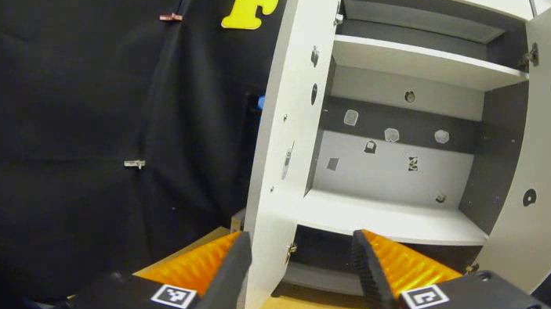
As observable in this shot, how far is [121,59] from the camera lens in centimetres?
84.8

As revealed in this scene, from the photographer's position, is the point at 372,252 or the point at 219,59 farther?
the point at 219,59

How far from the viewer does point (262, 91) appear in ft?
2.69

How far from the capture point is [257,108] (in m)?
0.83

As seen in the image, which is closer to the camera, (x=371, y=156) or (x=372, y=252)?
(x=372, y=252)

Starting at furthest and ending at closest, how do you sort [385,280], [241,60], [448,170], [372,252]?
[241,60] → [448,170] → [372,252] → [385,280]

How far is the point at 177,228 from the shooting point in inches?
39.99

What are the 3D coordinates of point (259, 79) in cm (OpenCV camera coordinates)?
(-6.0, -28.9, 81.8)

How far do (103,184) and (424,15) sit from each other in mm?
1378

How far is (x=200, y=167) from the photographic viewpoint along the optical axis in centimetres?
92.7

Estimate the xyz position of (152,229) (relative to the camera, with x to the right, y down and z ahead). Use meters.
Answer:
(-0.588, 0.425, 1.052)

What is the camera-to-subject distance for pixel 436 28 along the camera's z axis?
524mm

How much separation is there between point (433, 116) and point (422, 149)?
113 mm

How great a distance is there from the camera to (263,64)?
0.81 meters

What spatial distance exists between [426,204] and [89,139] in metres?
1.25

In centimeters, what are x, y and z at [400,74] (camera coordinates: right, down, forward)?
(35.3, -25.0, 61.1)

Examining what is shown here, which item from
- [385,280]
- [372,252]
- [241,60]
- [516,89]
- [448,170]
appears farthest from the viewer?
[241,60]

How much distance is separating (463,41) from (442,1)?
0.946 ft

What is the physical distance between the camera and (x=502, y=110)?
46.1cm

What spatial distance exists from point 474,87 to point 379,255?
71.6cm

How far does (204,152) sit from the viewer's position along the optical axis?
91.2 cm

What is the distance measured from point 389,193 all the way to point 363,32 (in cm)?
56.2

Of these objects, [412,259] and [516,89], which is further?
[516,89]
